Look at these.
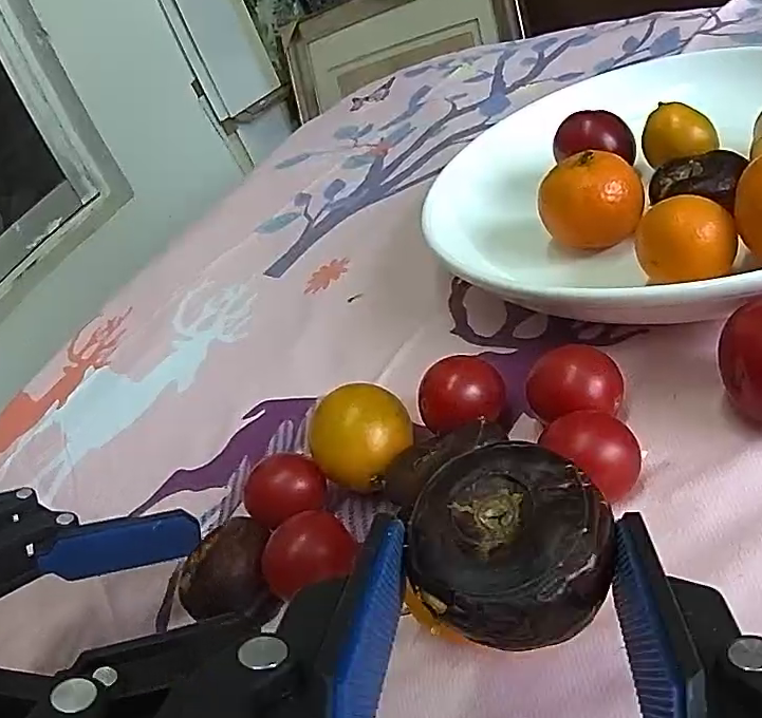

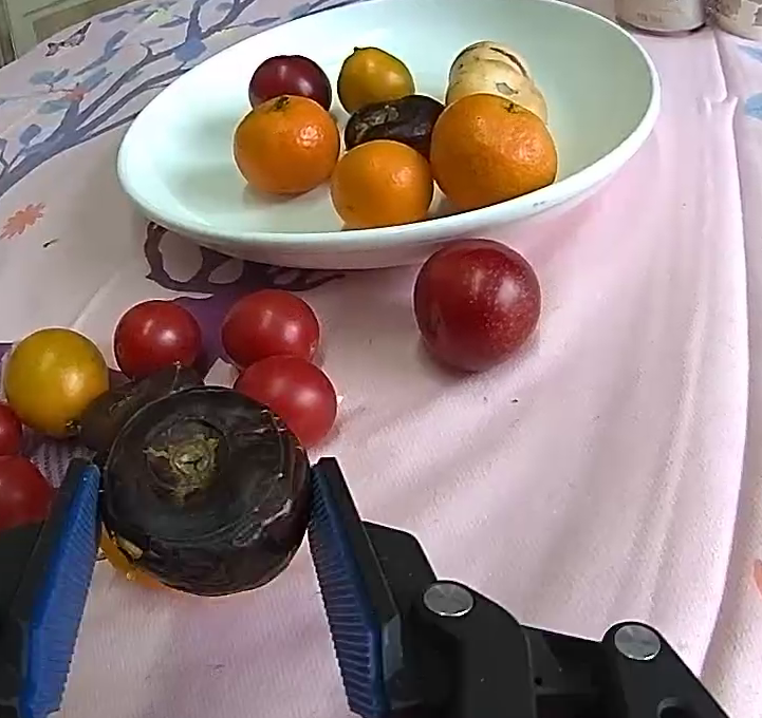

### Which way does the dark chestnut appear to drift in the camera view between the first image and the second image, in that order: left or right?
Left

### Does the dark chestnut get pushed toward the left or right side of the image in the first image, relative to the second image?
Right

